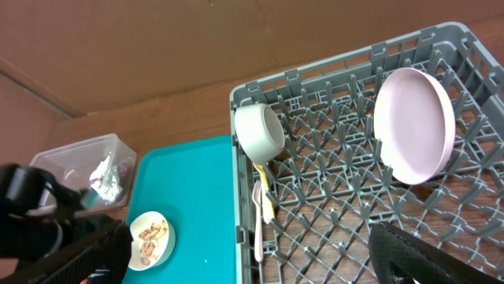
To bring the tool in line with the white fork, nudge it right.
I need to move sideways to line up with the grey rack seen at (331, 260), and the move is 14 centimetres right.
The along-axis distance from the fingertips to the pale-pink plate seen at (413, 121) works out to 32 centimetres.
The side-to-side move that centers the gripper on the pale-pink plate is 27 centimetres right.
The remaining forward travel before the fingers are even with the white bowl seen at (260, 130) is 33 centimetres.
In my own camera frame, to point at the grey rack I have to go down.
The grey rack lies ahead of the gripper tips, along the gripper axis, by 25 centimetres.
The scene depth at the white fork is 50 centimetres.
